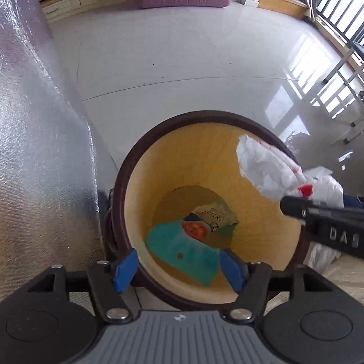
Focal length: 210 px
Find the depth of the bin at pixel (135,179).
The bin at pixel (135,179) appears at a camera distance of 236 millimetres.
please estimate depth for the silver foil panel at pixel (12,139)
The camera's distance to the silver foil panel at pixel (12,139) comes out to 152 millimetres.
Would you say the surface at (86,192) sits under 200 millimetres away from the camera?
no
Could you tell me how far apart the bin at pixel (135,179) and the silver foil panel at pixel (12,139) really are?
distance from the bin at pixel (135,179) to the silver foil panel at pixel (12,139) is roughly 146 millimetres
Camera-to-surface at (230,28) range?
The depth of the surface at (230,28) is 1170 millimetres.
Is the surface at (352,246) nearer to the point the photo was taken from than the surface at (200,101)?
yes
